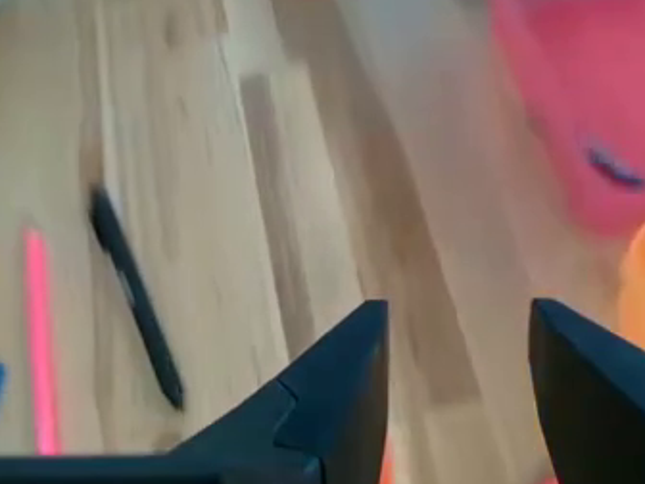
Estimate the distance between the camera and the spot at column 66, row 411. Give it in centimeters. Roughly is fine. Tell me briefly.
33 centimeters from the camera.

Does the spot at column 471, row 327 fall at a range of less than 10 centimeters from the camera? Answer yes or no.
no

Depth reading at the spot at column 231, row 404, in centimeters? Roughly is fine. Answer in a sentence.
Its depth is about 32 centimeters.

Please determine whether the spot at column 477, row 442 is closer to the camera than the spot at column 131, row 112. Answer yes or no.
yes

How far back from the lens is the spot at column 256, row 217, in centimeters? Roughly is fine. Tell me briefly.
36 centimeters.

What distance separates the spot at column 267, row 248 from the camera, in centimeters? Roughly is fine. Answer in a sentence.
That's 35 centimeters.

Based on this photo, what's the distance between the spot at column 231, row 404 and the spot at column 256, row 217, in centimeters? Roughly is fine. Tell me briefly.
~10 centimeters

